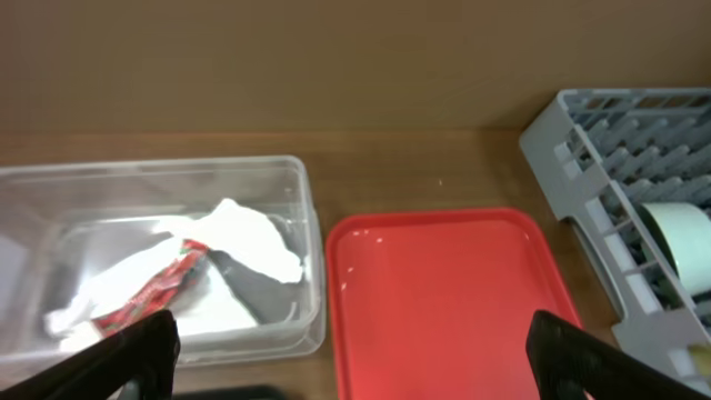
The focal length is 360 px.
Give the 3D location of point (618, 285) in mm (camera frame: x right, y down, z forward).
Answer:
(326, 104, 444)

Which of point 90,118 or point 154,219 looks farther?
point 90,118

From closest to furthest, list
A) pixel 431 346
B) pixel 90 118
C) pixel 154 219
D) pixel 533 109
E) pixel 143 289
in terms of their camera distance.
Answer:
1. pixel 143 289
2. pixel 431 346
3. pixel 154 219
4. pixel 90 118
5. pixel 533 109

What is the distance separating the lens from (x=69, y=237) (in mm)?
424

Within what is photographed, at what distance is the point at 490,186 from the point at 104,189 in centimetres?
50.5

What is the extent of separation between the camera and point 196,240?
41.9cm

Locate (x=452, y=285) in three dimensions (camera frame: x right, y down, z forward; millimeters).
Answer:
(121, 105, 452)

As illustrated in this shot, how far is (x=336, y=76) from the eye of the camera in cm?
48.1

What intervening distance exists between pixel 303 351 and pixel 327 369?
3.1 centimetres

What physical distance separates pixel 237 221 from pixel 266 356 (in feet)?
0.512

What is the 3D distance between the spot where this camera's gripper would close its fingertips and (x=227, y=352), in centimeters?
33.8

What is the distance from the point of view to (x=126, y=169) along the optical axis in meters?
0.374

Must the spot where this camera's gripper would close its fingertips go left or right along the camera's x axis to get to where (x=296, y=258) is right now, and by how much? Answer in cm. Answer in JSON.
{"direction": "left", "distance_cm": 6.9}

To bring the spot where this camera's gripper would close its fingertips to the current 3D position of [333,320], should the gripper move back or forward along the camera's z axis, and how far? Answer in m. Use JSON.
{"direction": "forward", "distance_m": 0.310}

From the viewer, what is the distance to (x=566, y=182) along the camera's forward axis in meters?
0.513

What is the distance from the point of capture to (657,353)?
0.398 m

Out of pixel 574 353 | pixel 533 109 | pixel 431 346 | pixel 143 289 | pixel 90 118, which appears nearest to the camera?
pixel 574 353

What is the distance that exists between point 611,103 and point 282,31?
1.713 feet

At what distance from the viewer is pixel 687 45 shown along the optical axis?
0.511m

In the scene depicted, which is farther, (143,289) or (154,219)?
(154,219)

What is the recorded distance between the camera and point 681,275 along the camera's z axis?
37.7 cm

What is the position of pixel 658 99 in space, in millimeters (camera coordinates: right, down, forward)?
(490, -165, 578)

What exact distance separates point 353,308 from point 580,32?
1.509 feet

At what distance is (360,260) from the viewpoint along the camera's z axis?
456 mm

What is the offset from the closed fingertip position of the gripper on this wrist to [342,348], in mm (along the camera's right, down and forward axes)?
(-14, 128, 300)

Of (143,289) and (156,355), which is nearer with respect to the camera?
(156,355)

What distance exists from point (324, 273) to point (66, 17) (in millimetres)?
390
